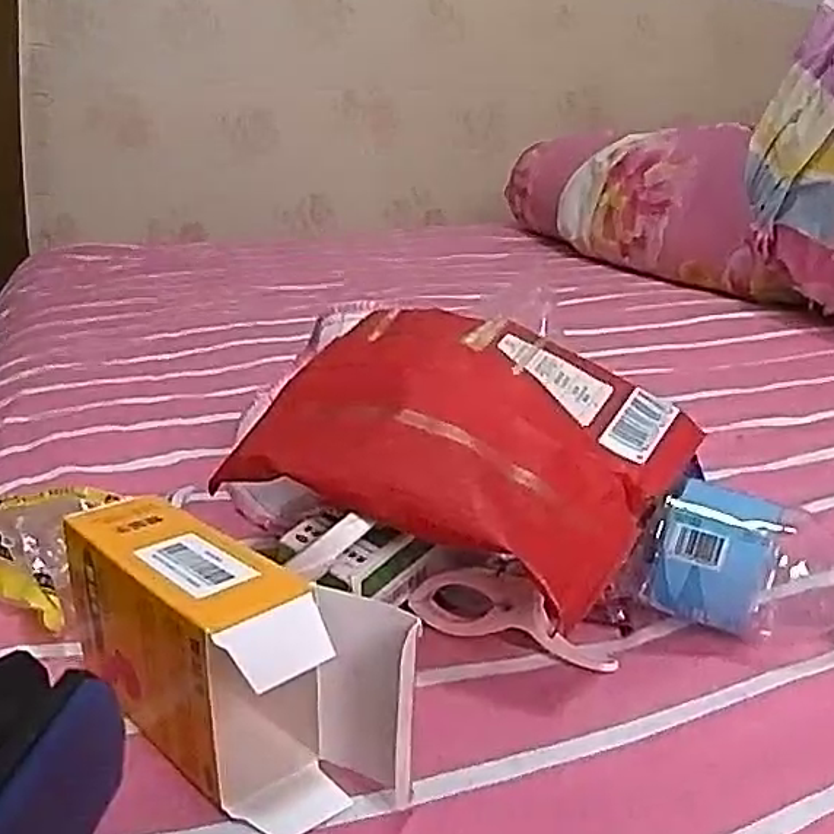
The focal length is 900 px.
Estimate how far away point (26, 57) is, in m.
1.471
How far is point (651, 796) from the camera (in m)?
0.293
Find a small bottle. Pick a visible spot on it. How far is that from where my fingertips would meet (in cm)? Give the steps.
Where the fingertips would meet: pixel (492, 672), depth ≈ 12.9 cm
Small bottle: pixel (731, 562), depth ≈ 36.0 cm
Forward = object depth − fingertip depth = 36.0 − 12.9 = 23.1 cm
Right of the fingertips ≈ 10.1 cm
Down from the fingertips ≈ 2.0 cm
Total distance = √(forward² + right² + down²) = √(23.1² + 10.1² + 2.0²) = 25.3 cm
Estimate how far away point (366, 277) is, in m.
1.136
